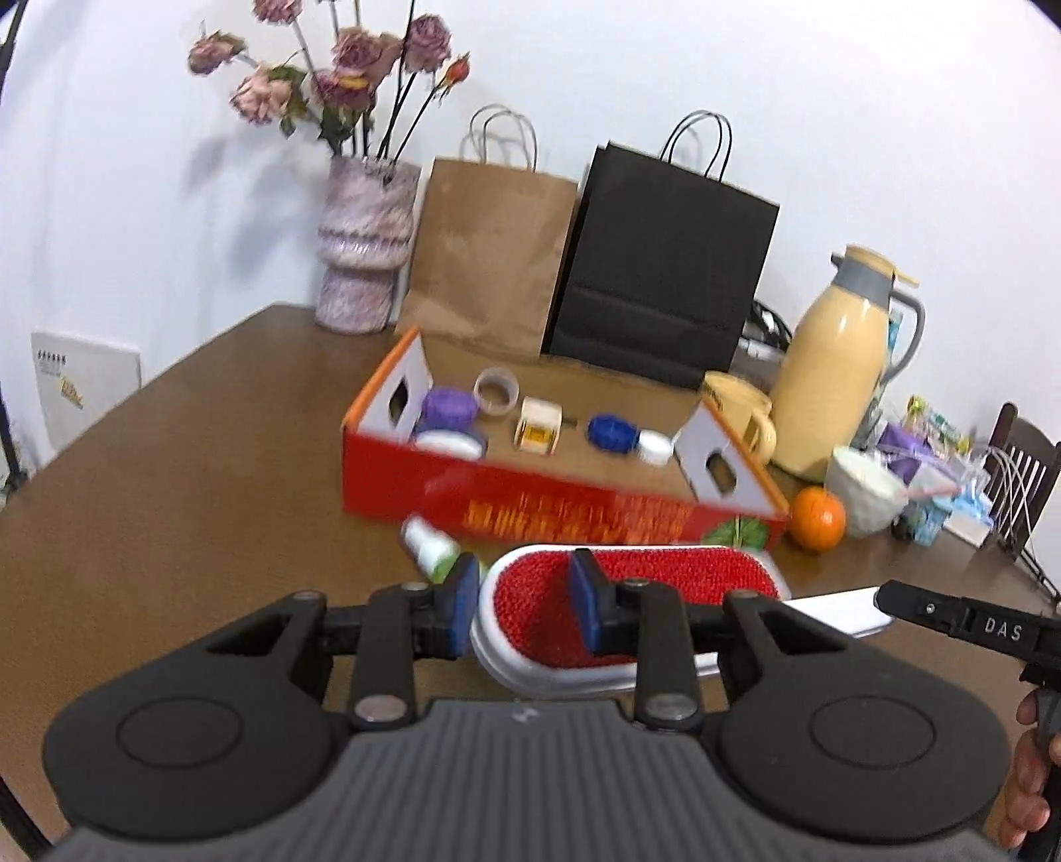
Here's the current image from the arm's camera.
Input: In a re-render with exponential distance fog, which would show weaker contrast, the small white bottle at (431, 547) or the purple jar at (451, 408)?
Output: The purple jar
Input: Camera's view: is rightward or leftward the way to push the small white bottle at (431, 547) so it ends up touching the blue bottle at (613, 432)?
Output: Rightward
